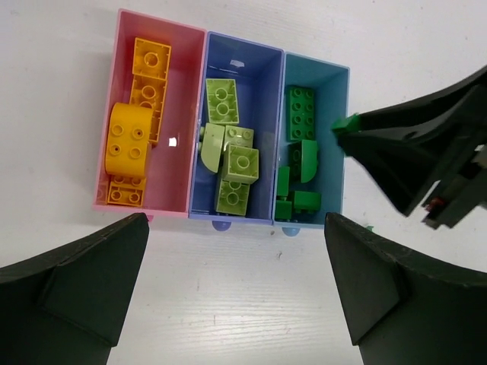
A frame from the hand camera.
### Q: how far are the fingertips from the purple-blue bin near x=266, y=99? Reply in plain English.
The gap from the gripper tips to the purple-blue bin near x=266, y=99 is around 18.9 cm.

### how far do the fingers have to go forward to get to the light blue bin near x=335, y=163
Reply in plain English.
Depth-wise, along the approach, the light blue bin near x=335, y=163 lies in front of the fingers by 12.8 cm.

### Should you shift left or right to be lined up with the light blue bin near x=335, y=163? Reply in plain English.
To line up with the light blue bin near x=335, y=163, the gripper must shift right.

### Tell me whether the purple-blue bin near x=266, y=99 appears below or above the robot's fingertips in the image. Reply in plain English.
In the image, the purple-blue bin near x=266, y=99 is above the robot's fingertips.

